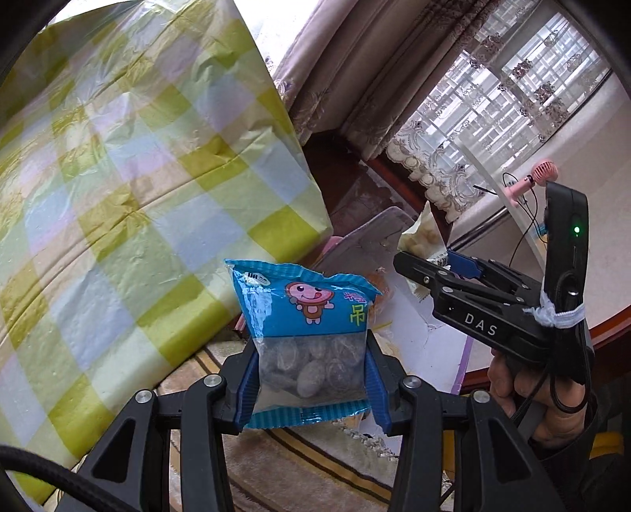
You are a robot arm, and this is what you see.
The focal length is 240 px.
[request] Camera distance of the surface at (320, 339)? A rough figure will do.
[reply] The depth is 99mm.
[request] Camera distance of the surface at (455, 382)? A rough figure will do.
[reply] The depth is 278mm.
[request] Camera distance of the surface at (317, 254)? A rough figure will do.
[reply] The depth is 249mm.
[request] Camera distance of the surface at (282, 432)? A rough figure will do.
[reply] The depth is 112mm.
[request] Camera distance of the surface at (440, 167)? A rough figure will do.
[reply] The depth is 1328mm.
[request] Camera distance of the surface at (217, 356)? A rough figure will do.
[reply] The depth is 149mm.
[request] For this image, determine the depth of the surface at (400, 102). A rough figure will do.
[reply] Approximately 1066mm.
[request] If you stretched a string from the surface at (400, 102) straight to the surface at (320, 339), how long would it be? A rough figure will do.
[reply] I'd say 1471mm.
